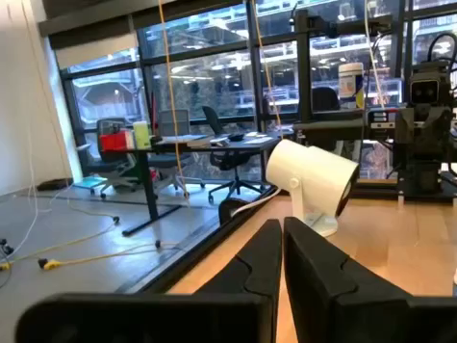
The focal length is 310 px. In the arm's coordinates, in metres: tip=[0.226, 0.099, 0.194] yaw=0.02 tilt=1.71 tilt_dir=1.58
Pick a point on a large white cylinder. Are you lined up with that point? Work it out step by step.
Large white cylinder: pixel (315, 178)
Going straight down, the gripper lands: below the picture
Offset right in the picture ≈ 0.087 m
Offset up in the picture ≈ 0.425 m
Picture right, in the arm's axes = (cos(yaw), sin(yaw)) = (cos(0.02), sin(0.02)) = (1.000, 0.020)
Picture up, in the arm's axes = (-sin(yaw), cos(yaw)) = (-0.020, 1.000)
Move = offset right · picture right + offset up · picture up = 0.087 · (1.000, 0.020) + 0.425 · (-0.020, 1.000) = (0.078, 0.427) m
New position = tip + move = (0.226, 0.099) + (0.078, 0.427) = (0.304, 0.526) m
Distance to move = √(0.078² + 0.427²) = 0.434 m
Lined up (within 0.02 m)? 0.434 ≥ 0.02, so no
